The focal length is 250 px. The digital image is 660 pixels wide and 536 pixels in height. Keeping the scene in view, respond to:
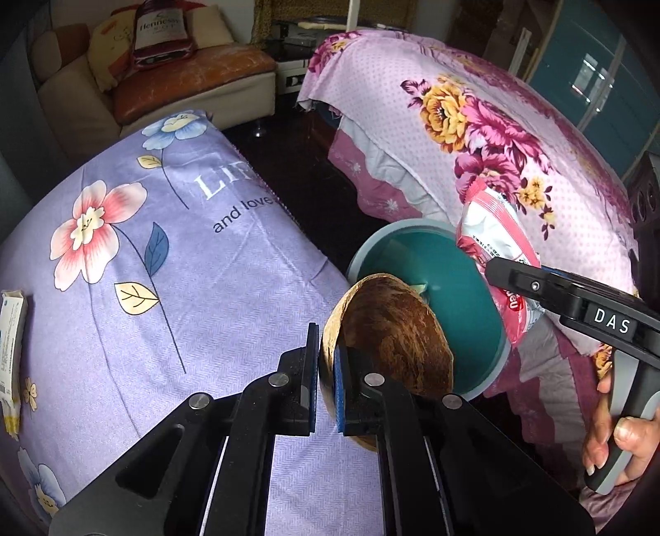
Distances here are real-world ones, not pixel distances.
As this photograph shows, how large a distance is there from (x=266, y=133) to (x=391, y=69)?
0.859 m

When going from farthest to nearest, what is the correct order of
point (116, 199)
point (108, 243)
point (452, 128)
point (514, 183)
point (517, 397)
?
point (517, 397) → point (452, 128) → point (514, 183) → point (116, 199) → point (108, 243)

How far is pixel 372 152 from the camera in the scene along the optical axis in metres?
0.522

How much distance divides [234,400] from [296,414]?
0.88 inches

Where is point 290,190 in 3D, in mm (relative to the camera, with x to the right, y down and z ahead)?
(-124, -301, 944)

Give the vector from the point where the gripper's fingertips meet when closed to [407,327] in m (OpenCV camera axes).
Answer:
(0.054, 0.003, 0.020)

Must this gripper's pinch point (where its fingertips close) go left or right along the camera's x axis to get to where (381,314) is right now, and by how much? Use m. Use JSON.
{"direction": "right", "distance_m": 0.037}

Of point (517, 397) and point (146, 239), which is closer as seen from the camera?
point (146, 239)

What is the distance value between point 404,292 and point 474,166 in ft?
1.122

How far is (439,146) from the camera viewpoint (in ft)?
1.247

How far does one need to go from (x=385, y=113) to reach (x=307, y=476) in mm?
562

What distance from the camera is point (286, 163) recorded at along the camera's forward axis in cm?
100.9

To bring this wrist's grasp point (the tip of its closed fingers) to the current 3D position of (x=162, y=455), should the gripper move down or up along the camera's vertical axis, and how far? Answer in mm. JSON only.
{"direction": "down", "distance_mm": 17}

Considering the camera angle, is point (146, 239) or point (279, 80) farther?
point (279, 80)

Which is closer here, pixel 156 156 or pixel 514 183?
pixel 156 156

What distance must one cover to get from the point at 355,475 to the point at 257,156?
3.697 feet

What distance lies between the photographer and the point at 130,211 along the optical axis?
0.217 meters

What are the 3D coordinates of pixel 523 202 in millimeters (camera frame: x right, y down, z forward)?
(318, -104, 299)

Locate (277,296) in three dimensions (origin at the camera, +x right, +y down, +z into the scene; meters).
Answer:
(-0.035, 0.022, 0.194)

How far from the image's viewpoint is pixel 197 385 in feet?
0.505

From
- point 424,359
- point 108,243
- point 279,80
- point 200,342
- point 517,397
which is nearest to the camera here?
point 424,359

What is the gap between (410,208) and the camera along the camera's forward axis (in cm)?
55.1

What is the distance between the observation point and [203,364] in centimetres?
16.2

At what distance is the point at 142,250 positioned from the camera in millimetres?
198

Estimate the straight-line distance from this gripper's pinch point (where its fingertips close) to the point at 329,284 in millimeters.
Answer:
76

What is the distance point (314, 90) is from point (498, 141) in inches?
16.66

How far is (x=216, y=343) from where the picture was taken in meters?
0.171
